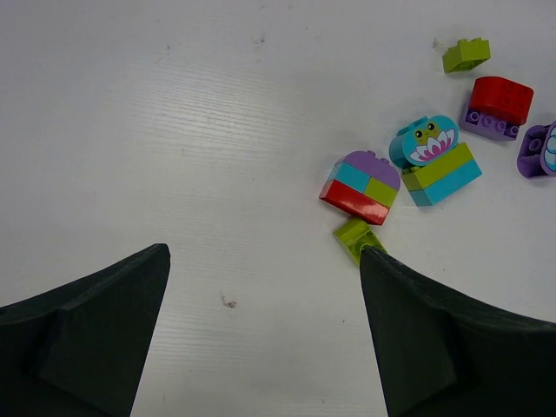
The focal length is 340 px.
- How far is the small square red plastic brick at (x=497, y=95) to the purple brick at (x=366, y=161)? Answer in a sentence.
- A straight line from the small square red plastic brick at (x=497, y=95) to the purple brick at (x=366, y=161) would be 14.9 centimetres long.
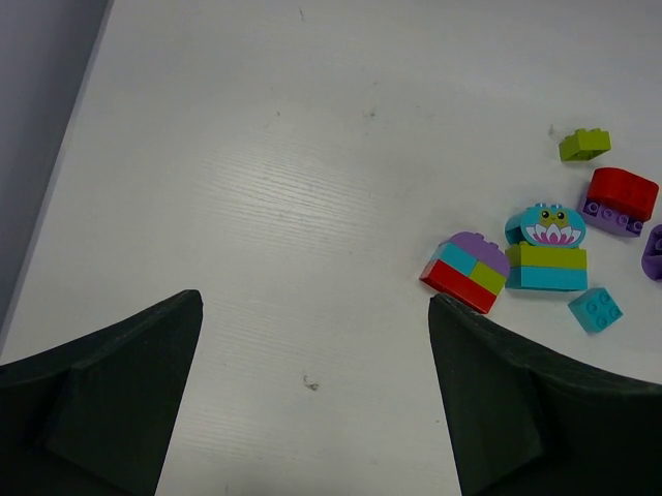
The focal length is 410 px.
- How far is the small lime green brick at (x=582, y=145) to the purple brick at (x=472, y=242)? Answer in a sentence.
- A straight line from the small lime green brick at (x=582, y=145) to the purple brick at (x=472, y=242) would be 15.0 centimetres long.
